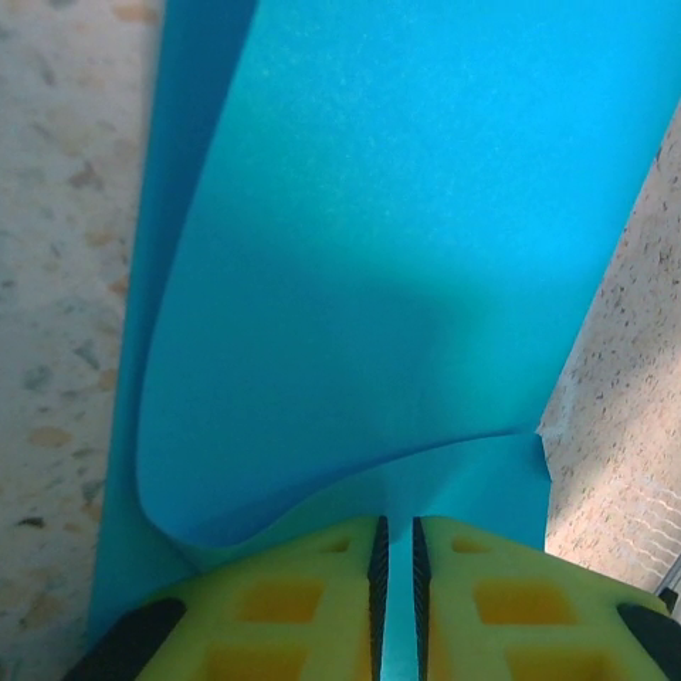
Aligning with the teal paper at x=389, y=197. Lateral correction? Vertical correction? left 0.2 centimeters, up 5.7 centimeters
